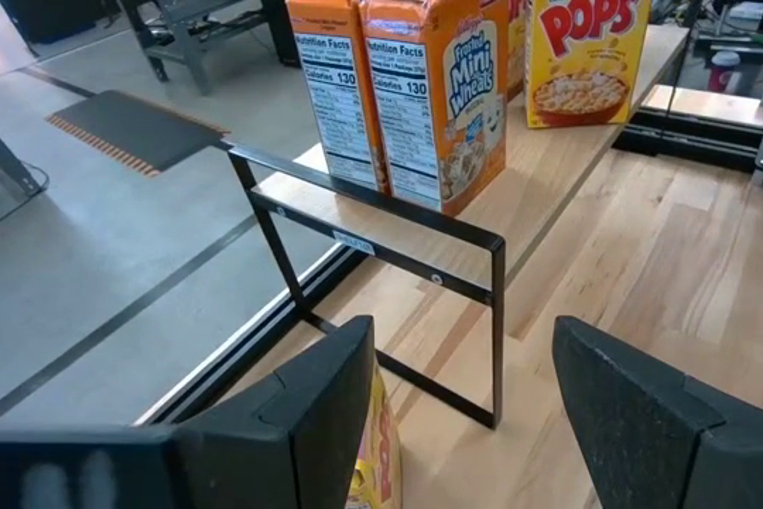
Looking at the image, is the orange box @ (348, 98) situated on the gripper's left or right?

I'm going with left.

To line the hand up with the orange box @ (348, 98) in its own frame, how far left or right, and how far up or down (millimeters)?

The sideways and vertical offset from the gripper's axis to the orange box @ (348, 98) is 54 millimeters left and 53 millimeters up.

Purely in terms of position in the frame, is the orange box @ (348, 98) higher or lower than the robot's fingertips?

In the frame, the orange box @ (348, 98) appears higher than the robot's fingertips.

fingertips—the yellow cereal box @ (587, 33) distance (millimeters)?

About 266 millimeters.

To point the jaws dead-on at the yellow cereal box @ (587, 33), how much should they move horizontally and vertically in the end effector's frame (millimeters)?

It's 92 millimeters right and 92 millimeters up in the gripper's frame.

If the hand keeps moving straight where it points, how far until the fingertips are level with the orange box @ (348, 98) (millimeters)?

163 millimeters forward.

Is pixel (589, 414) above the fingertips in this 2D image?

No.

